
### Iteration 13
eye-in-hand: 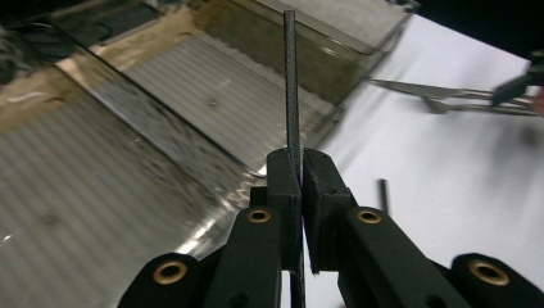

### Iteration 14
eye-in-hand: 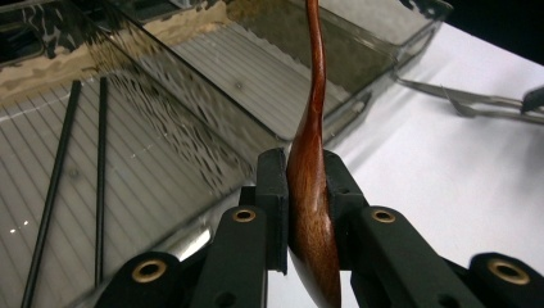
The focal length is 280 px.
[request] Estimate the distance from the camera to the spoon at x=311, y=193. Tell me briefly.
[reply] Looks like 8.1 cm.
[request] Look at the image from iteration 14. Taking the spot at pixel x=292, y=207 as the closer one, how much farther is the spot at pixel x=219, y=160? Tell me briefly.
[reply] It's 11.3 cm farther away.
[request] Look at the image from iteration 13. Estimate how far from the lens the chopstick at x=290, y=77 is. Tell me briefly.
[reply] About 11.8 cm.
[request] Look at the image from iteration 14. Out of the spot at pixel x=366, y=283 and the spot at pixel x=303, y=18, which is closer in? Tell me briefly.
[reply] It's the spot at pixel x=366, y=283.
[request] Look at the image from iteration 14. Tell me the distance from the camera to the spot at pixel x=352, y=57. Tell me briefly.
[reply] Somewhere near 28.5 cm.
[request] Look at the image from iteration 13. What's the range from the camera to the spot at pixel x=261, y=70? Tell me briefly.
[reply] About 34.5 cm from the camera.
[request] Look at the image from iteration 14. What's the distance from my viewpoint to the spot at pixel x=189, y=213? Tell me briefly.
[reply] It's about 21.9 cm away.
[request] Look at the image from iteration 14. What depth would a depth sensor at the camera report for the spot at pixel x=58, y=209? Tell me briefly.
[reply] 20.8 cm or so.
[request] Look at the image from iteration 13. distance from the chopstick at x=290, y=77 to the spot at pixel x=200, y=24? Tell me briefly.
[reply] Straight line: 30.9 cm.
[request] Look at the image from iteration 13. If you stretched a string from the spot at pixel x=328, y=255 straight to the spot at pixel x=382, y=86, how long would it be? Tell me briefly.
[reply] I get 32.9 cm.
